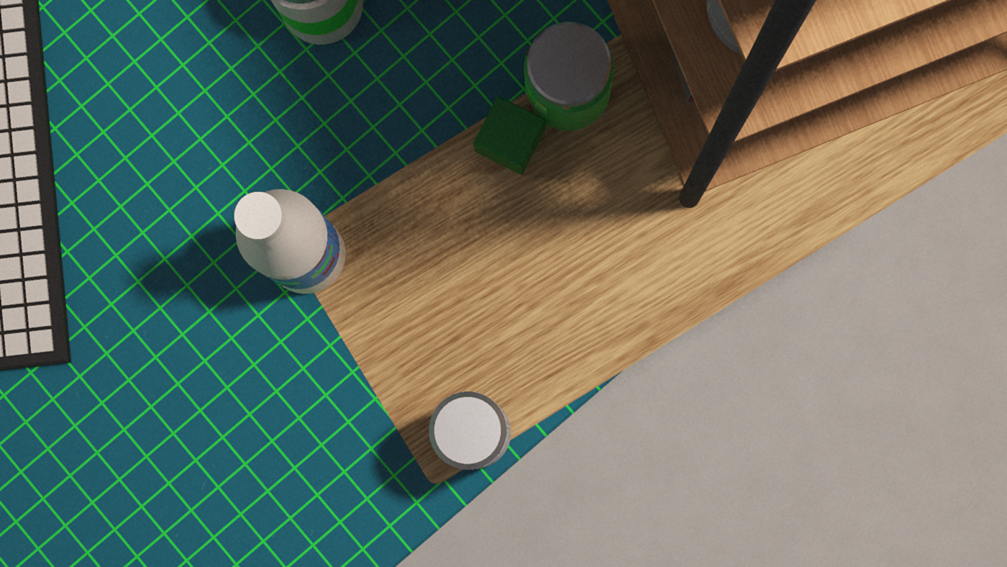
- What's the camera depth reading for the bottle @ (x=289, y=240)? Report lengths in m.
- ~1.2 m
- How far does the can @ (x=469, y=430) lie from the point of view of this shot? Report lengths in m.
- ~1.3 m
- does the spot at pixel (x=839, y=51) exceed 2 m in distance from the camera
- Nope
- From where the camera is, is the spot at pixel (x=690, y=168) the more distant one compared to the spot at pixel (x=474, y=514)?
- Nope
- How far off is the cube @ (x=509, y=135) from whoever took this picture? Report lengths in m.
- ~1.4 m
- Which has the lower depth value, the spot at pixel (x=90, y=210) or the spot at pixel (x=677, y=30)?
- The spot at pixel (x=677, y=30)
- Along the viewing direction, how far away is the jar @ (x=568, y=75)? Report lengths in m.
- ~1.3 m
